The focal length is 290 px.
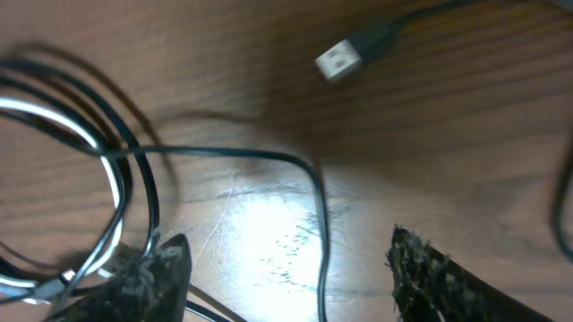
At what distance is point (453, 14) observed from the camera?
11.2 centimetres

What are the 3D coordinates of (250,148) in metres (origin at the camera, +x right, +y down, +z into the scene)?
(-0.015, -0.005, 0.134)

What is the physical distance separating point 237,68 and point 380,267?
11.4 cm

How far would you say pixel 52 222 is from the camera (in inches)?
6.15

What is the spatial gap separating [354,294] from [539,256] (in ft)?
0.276

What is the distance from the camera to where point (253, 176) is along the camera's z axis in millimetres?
137

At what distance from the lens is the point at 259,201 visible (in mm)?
139

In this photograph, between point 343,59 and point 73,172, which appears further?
point 73,172

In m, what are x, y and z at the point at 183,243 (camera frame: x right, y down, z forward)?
(-0.030, 0.025, 0.087)

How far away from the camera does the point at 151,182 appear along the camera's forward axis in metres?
0.143

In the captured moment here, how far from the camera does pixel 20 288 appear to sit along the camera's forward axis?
0.168 metres

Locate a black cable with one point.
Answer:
(224, 154)

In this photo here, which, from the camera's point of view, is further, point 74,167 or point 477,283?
point 74,167

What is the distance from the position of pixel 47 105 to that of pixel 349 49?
145mm

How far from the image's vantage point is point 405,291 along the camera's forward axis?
84 millimetres

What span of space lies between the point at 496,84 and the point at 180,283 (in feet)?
0.450

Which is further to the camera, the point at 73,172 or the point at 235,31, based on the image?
the point at 73,172

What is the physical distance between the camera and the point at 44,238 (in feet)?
0.522
